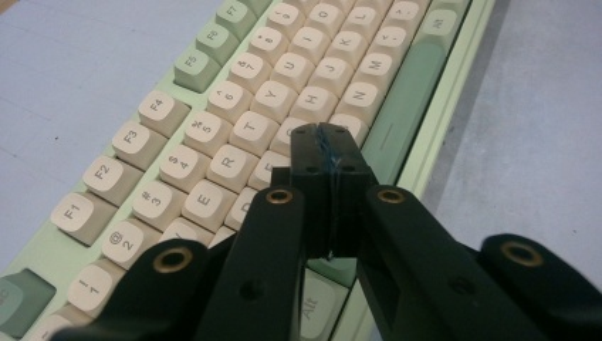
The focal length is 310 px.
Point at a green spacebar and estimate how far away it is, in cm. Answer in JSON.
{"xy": [388, 145], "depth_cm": 12.4}
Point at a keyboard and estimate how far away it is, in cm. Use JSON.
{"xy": [357, 64], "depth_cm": 15.0}
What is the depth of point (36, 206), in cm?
17.7
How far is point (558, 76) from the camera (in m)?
0.16
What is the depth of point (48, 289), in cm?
12.0
